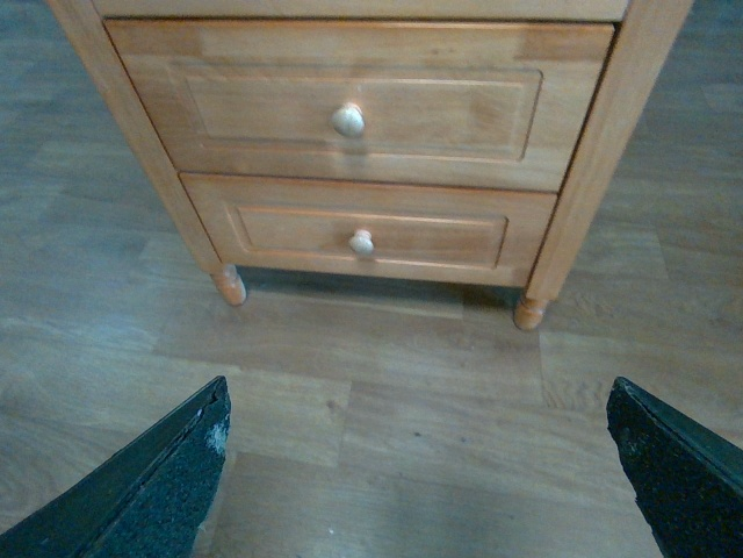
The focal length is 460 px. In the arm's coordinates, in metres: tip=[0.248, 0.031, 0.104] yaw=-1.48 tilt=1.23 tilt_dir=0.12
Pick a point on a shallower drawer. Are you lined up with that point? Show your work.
Shallower drawer: at (289, 229)
Spot straight below the gripper: below the image
Error right in the image ≈ -0.119 m
Error up in the image ≈ 0.330 m
Image right, in the arm's axes = (cos(yaw), sin(yaw)) = (cos(-1.48), sin(-1.48)) = (0.091, -0.996)
Image up, in the arm's axes = (-sin(yaw), cos(yaw)) = (0.996, 0.091)
Move = error right × image right + error up × image up = -0.119 × (0.091, -0.996) + 0.330 × (0.996, 0.091) = (0.318, 0.149) m
Target = tip + move = (0.248, 0.031) + (0.318, 0.149) = (0.566, 0.180) m
Length of the move = √(0.318² + 0.149²) = 0.351 m
Lined up (within 0.02 m)? 0.351 ≥ 0.02, so no
